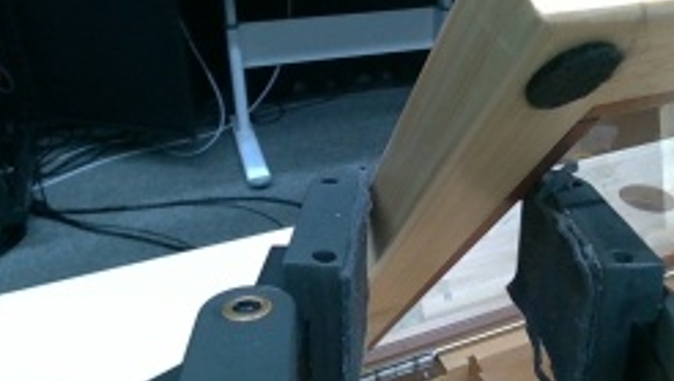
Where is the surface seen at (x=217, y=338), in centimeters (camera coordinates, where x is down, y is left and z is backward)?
(1.6, 1.3, -6.7)

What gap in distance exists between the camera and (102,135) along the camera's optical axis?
2.119 metres

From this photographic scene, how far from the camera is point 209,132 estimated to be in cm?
208.4

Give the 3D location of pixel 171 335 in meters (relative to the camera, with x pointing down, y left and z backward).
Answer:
(0.094, 0.106, -0.396)

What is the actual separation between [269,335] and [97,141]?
2.184 metres

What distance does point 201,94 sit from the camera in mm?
2073

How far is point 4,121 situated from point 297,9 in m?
0.916

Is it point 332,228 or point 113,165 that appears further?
point 113,165

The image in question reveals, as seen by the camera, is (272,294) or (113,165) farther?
(113,165)

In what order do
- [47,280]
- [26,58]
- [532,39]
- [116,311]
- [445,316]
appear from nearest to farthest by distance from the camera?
[532,39], [445,316], [116,311], [47,280], [26,58]

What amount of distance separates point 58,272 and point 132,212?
279 mm

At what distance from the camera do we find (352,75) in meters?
2.464

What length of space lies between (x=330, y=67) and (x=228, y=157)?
2.175 ft

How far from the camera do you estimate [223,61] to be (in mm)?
2018

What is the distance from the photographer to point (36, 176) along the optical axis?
1.834m

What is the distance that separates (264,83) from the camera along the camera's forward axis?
2150mm

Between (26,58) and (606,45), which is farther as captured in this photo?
(26,58)

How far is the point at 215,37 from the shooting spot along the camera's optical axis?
1968 millimetres

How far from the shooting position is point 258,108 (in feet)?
7.359

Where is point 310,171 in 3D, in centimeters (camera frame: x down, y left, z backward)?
(-6.0, 7.6, -187.6)

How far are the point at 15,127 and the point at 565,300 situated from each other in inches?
77.63

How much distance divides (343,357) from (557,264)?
33mm

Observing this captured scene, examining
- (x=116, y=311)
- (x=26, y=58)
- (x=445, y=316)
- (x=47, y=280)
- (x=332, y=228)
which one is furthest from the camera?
(x=26, y=58)
